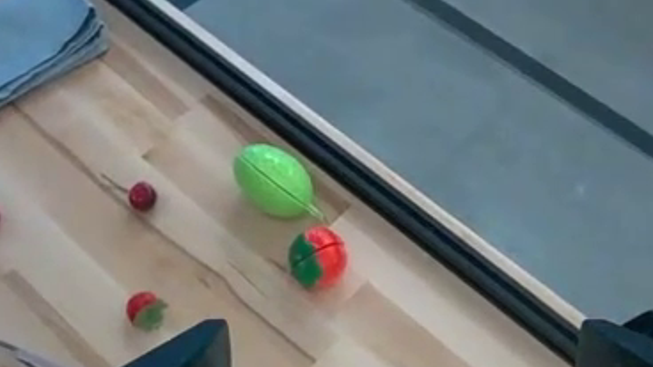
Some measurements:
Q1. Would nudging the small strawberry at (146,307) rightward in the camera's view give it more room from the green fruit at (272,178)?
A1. No

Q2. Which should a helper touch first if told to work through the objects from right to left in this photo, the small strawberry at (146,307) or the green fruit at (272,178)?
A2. The green fruit

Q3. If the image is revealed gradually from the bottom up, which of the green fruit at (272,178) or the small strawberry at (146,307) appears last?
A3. The green fruit

